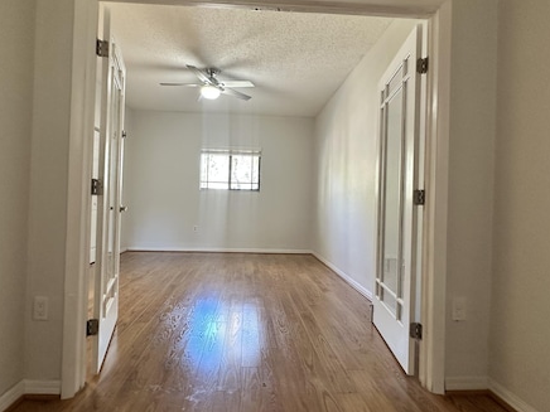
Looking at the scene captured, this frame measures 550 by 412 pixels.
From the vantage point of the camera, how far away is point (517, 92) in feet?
5.64

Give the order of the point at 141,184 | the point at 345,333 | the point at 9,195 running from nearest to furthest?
1. the point at 9,195
2. the point at 345,333
3. the point at 141,184

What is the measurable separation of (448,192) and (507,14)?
909 mm

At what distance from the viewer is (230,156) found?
738cm

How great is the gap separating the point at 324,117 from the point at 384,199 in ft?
13.1

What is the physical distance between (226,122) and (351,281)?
4298mm

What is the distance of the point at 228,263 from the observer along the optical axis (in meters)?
5.83

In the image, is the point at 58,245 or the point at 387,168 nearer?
the point at 58,245

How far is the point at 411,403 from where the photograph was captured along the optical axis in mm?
1714

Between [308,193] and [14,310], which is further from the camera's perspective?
[308,193]

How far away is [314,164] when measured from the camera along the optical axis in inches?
284

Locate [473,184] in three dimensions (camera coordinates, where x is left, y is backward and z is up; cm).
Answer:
(-100, -187, 11)

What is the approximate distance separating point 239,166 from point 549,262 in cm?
625

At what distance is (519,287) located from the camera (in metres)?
1.69

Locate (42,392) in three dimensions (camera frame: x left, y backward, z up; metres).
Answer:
(1.07, -1.65, -0.86)

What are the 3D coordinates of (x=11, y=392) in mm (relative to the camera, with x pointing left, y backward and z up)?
(1159, -1579, -821)

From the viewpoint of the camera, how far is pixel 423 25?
1.97 meters

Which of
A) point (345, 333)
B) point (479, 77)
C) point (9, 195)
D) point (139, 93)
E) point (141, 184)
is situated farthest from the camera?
point (141, 184)

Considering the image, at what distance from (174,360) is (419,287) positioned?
1418mm

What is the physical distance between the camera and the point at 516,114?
173 cm

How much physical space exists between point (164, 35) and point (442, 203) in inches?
125

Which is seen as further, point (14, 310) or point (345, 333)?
point (345, 333)

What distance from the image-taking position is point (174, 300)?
3.43m
